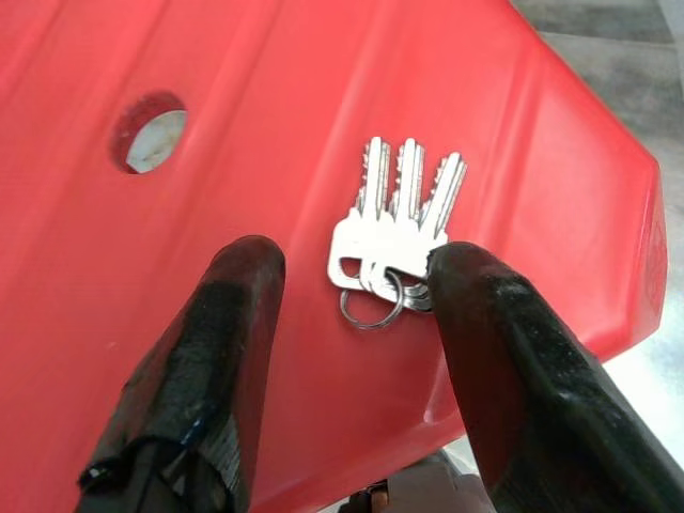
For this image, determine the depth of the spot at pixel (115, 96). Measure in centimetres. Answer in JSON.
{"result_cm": 15.9}
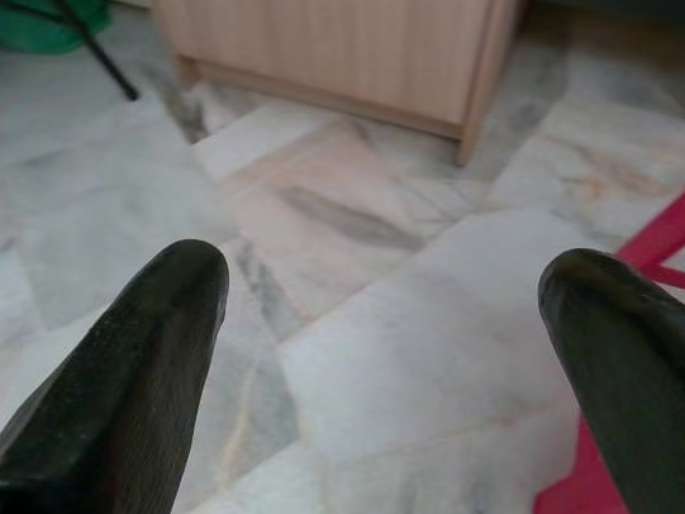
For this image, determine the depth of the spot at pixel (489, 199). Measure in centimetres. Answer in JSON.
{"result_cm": 83.2}
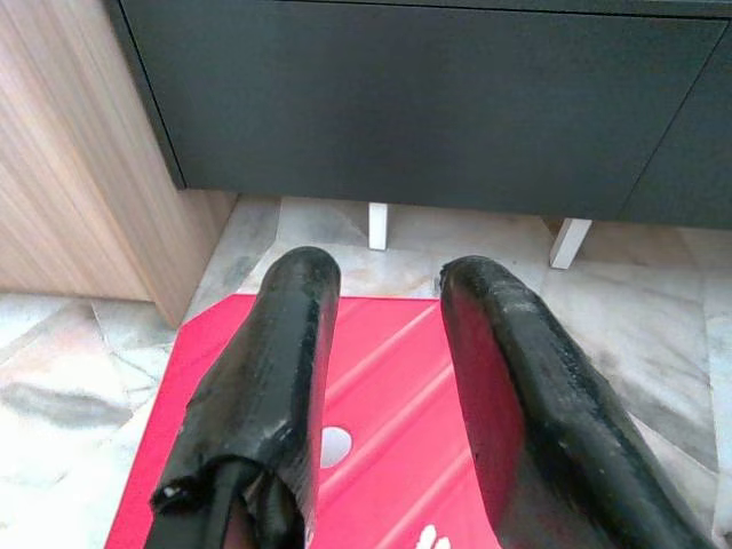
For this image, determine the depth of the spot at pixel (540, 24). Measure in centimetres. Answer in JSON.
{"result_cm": 56.0}
